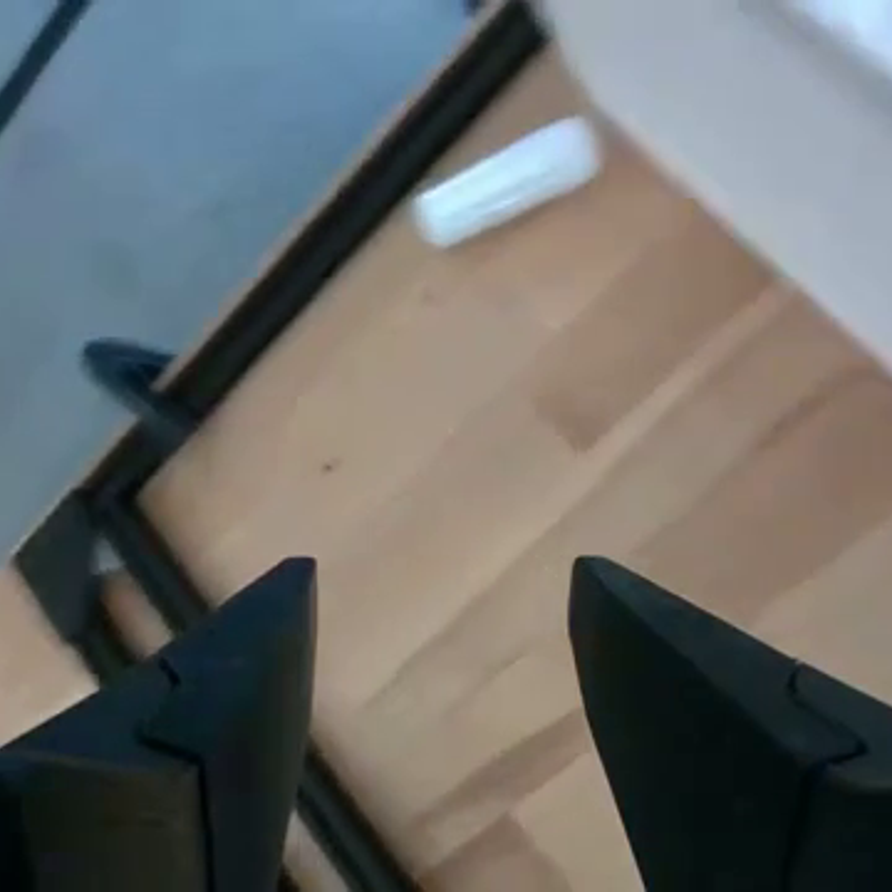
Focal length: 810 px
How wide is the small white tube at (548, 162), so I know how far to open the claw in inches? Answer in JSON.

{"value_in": 1.1}

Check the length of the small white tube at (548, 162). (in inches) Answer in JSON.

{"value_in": 3.3}

